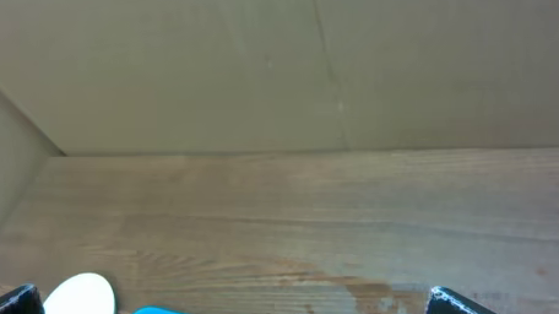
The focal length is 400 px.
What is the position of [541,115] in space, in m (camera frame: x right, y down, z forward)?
(0.396, -0.063, 0.656)

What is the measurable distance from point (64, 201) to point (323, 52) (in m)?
0.758

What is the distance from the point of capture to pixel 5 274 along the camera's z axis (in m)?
0.865

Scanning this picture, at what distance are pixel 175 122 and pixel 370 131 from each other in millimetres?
412

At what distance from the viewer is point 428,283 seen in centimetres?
61.3

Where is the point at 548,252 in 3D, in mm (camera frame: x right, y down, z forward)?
(373, 133, 599)

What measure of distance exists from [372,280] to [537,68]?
1.256 feet

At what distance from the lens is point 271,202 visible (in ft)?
2.574

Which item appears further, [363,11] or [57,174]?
[57,174]

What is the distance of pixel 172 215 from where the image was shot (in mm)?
836

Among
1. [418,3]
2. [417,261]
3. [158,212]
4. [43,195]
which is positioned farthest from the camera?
[43,195]

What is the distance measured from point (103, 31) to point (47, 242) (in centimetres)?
53.1

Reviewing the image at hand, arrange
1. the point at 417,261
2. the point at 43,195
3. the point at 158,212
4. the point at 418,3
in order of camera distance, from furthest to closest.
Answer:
the point at 43,195 → the point at 158,212 → the point at 417,261 → the point at 418,3

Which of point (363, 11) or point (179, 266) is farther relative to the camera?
point (179, 266)

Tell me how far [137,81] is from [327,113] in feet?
1.267

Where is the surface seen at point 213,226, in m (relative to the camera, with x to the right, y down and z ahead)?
(-0.134, 0.139, 0.787)

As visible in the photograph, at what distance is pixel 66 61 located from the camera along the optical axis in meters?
0.786

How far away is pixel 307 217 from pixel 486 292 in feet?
0.965

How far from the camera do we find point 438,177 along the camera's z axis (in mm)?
722

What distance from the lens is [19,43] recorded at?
77.5 centimetres

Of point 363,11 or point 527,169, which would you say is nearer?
point 363,11

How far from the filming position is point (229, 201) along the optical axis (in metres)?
0.815

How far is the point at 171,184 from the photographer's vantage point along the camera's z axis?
895mm
